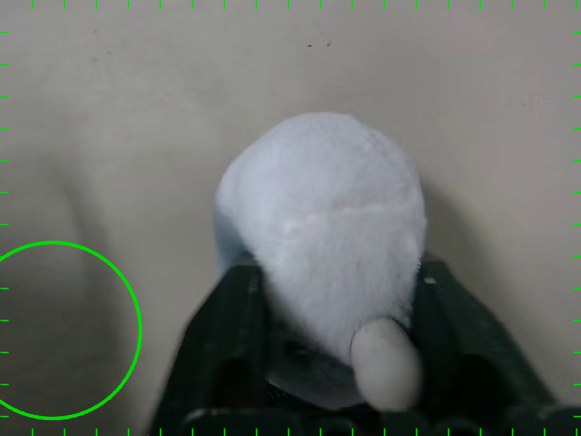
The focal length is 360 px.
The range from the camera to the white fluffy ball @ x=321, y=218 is 7 cm.
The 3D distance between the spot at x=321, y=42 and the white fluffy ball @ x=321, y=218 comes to 13 cm.
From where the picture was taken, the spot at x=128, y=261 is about 13 cm away.
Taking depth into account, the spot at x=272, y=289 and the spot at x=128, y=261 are 8 cm apart.
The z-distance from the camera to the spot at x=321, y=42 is 17 cm.
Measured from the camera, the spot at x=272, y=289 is 7 cm away.
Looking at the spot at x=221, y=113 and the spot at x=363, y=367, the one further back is the spot at x=221, y=113.
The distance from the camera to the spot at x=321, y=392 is 8 cm.
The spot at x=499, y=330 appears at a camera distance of 6 cm.
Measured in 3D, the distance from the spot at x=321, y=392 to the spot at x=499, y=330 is 4 cm.
